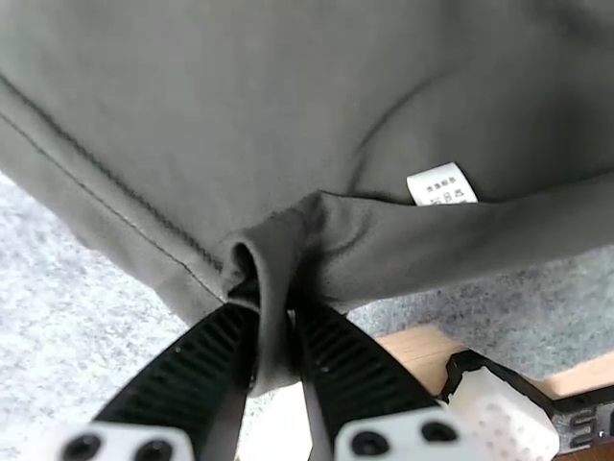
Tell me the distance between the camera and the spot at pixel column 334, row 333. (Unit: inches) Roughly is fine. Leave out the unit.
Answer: 4
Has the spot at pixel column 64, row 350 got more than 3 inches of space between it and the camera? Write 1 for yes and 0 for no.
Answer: 1
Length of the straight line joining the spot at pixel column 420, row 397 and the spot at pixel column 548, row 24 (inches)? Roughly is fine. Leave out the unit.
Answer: 4
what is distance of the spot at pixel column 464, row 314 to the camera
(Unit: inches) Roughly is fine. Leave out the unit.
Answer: 7
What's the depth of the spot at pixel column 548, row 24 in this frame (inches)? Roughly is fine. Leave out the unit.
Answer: 5
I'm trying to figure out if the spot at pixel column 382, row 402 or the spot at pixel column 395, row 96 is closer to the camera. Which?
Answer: spot at pixel column 382, row 402
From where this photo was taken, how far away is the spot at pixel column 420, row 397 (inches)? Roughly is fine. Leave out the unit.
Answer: 3
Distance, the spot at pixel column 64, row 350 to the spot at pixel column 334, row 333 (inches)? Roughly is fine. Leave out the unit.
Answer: 5
